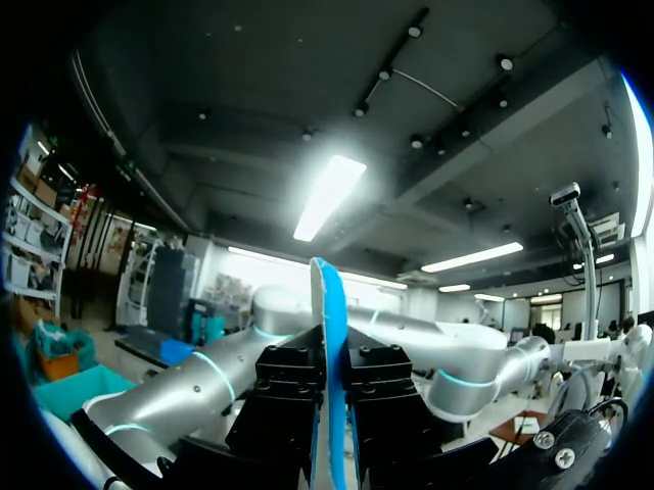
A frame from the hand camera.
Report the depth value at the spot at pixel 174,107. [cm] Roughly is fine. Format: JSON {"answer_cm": 161}
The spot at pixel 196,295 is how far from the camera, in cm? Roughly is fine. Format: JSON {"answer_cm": 432}
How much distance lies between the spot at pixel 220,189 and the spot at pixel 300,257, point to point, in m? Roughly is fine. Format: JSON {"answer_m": 2.33}
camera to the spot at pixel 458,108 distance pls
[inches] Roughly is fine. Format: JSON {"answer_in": 54}
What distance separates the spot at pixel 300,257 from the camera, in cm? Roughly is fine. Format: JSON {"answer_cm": 485}
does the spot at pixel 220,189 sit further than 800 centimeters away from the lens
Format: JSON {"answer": false}
